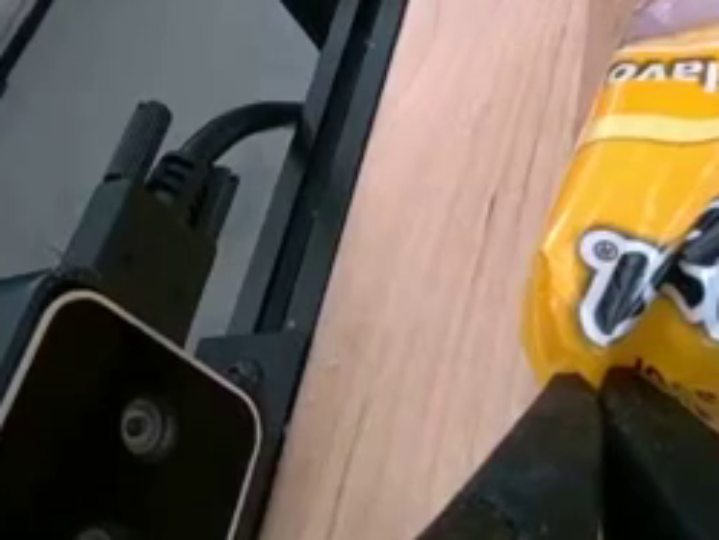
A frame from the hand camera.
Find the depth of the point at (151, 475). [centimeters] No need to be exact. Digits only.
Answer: 13
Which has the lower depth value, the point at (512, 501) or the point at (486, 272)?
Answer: point at (512, 501)
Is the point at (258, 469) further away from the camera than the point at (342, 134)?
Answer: Nope.
